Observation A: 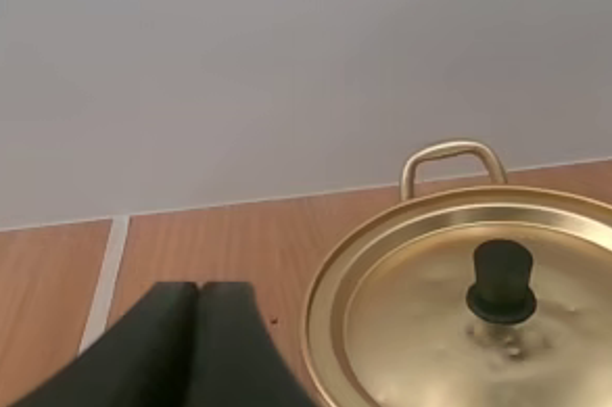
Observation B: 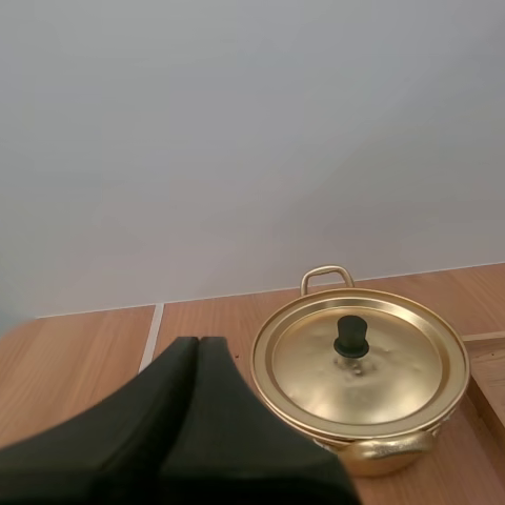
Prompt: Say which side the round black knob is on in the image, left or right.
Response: right

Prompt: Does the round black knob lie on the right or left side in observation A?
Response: right

